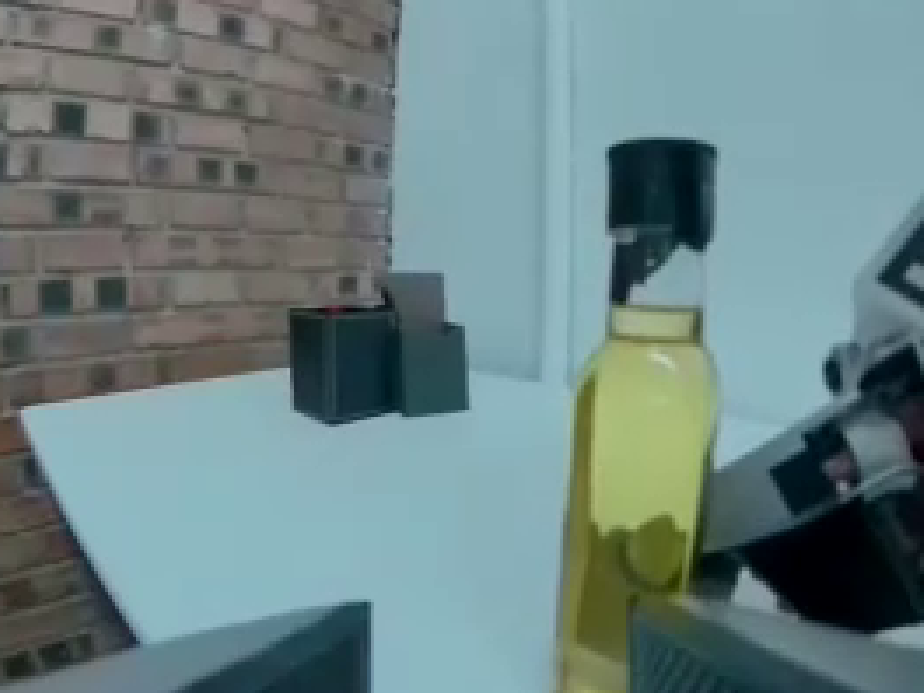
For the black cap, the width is 2.6 cm.
